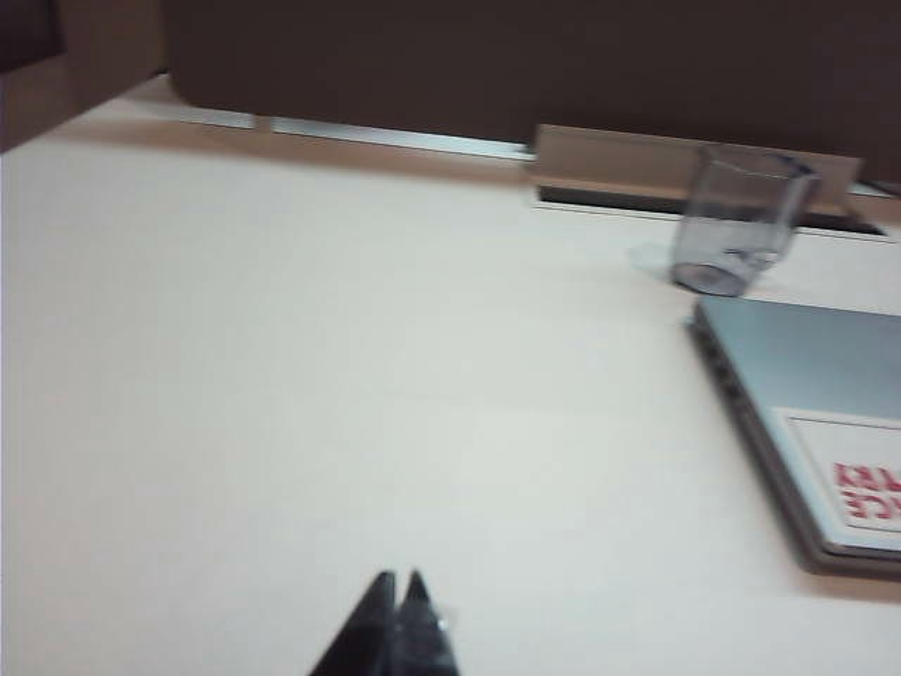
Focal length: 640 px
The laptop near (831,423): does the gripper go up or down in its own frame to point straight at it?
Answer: Down.
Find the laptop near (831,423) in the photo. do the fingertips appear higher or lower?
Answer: Lower.
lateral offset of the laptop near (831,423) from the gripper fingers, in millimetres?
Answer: Right by 208 millimetres.
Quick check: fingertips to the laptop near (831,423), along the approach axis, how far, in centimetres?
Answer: 22.2 centimetres.
